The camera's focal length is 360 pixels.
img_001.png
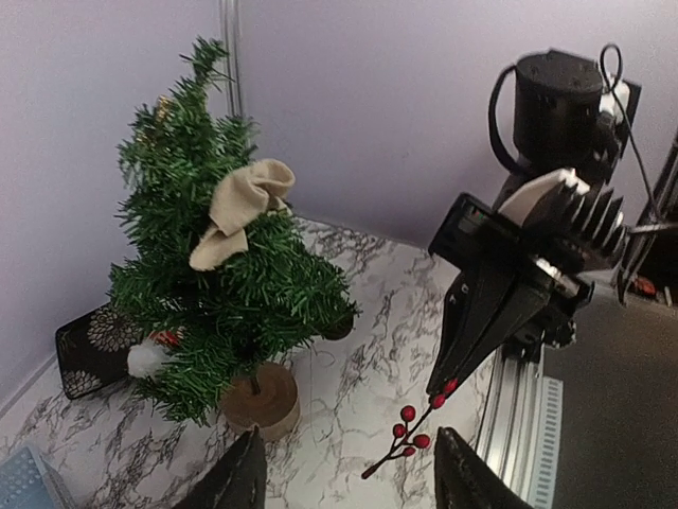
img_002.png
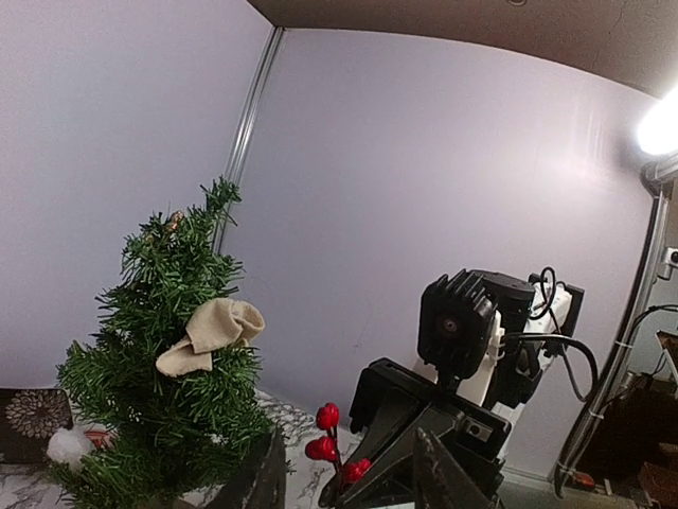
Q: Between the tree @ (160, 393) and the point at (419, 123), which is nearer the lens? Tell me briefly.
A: The tree @ (160, 393) is nearer the lens.
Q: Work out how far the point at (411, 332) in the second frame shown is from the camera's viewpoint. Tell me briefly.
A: Depth: 77.1 centimeters.
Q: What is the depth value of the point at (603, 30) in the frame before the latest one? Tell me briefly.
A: 43.0 centimeters from the camera.
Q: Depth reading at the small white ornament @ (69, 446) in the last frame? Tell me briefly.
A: Estimated at 22.0 centimeters.
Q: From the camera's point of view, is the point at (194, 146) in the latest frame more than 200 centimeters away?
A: no
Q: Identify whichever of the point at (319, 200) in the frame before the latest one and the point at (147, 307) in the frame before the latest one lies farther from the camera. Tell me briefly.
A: The point at (319, 200) in the frame before the latest one lies farther out.
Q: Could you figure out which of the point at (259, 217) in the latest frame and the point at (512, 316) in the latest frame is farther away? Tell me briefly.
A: The point at (259, 217) in the latest frame is deeper.
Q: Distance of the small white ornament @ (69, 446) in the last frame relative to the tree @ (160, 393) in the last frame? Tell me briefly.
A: 12.7 centimeters or so.
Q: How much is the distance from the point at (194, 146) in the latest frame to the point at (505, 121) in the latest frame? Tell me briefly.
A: About 71.6 centimeters.
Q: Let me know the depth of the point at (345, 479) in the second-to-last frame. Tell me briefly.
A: Estimated at 39.5 centimeters.
